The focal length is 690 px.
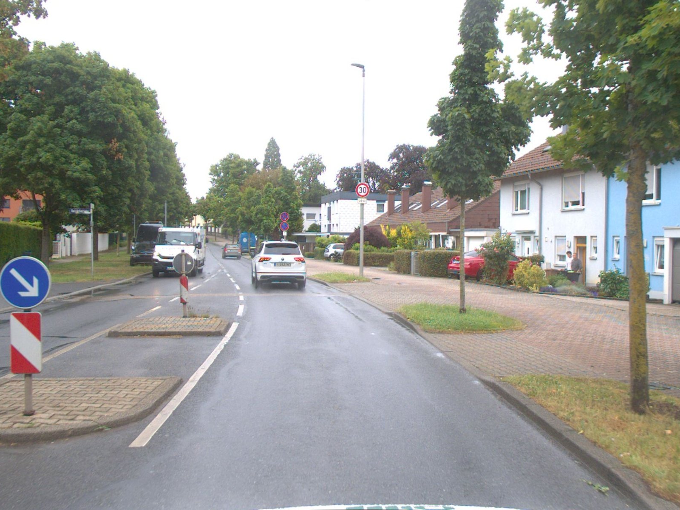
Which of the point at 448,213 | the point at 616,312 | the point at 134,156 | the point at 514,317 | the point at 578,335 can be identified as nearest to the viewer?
the point at 578,335

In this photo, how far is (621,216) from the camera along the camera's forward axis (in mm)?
26802

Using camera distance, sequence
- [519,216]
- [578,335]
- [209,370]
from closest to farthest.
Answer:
[209,370] → [578,335] → [519,216]

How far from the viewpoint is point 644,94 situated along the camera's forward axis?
232 inches

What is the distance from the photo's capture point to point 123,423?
5956 mm

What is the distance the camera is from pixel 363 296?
68.9 feet

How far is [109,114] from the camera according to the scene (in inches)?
1210

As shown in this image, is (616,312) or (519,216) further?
(519,216)

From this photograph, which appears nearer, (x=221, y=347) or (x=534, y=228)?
(x=221, y=347)

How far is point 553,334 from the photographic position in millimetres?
12628

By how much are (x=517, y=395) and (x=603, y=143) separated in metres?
2.66

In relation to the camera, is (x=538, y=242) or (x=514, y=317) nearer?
(x=514, y=317)

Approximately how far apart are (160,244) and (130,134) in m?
5.10

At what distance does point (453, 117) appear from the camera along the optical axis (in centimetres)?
1403

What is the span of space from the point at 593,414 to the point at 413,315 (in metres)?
8.26

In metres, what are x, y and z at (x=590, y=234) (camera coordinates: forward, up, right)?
(28.92, 0.83, 10.70)

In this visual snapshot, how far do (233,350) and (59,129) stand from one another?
85.8 feet

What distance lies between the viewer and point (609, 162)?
7.29 metres

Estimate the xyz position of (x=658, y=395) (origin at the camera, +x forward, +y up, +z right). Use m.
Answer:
(7.43, -1.47, 3.51)

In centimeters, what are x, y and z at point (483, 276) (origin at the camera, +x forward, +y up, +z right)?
(2734, -82, 575)

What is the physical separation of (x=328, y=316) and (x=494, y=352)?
18.2 ft

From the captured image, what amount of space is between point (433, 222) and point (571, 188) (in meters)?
18.3

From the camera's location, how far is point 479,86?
1463 cm
